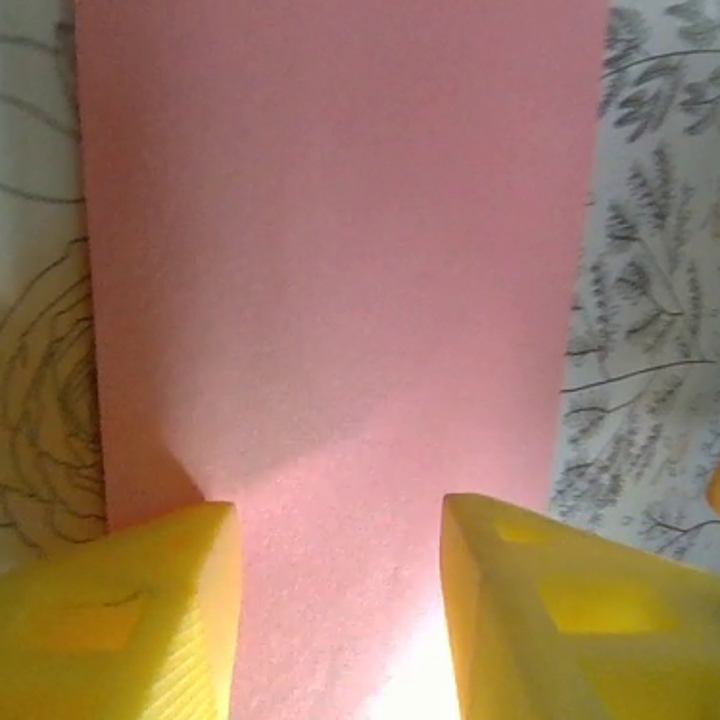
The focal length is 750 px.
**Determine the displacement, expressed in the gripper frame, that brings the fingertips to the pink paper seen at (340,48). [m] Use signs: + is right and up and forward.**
0.000, 0.055, 0.025

